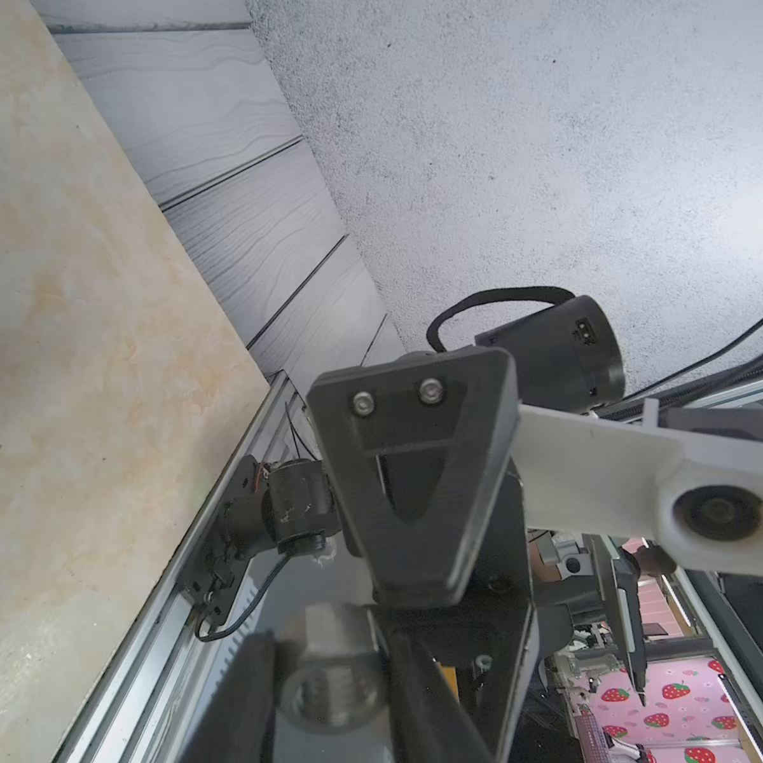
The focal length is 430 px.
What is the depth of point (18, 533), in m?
0.312
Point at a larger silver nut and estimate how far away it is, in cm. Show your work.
Location: (328, 655)
Edge pixels: (276, 668), (383, 668)
Size in pixels = 383 − 276 = 107 px
Real size ≈ 2.0 cm
Distance = focal length × real size / size in pixels = 430 × 2.0 / 107 = 8.0 cm
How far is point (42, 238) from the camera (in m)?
0.409
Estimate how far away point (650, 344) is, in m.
0.658
